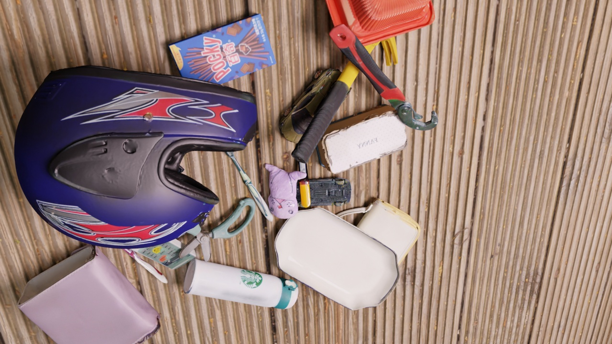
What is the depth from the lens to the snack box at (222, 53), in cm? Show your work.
Edges: (179, 70), (268, 39)
Actual span across the view ≈ 15.5 cm
Span in the image = √((268 − 179)² + (70 − 39)²) = 94 px
Focal length ≈ 440 px
Depth = focal length × actual span / span in the image = 440 × 15.5 / 94 = 72.6 cm
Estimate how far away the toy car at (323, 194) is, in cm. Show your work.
Edges: (296, 193), (350, 191)
Actual span across the view ≈ 10.7 cm
Span in the image = √((350 − 296)² + (193 − 191)²) = 54 px
Depth = focal length × actual span / span in the image = 440 × 10.7 / 54 = 87.2 cm
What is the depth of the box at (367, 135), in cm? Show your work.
Edges: (318, 159), (405, 126)
Actual span across the view ≈ 17.8 cm
Span in the image = √((405 − 318)² + (159 − 126)²) = 93 px
Depth = focal length × actual span / span in the image = 440 × 17.8 / 93 = 84.2 cm
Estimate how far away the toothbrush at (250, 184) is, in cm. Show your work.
Edges: (230, 151), (272, 221)
Actual span across the view ≈ 15.3 cm
Span in the image = √((272 − 230)² + (221 − 151)²) = 82 px
Depth = focal length × actual span / span in the image = 440 × 15.3 / 82 = 82.1 cm
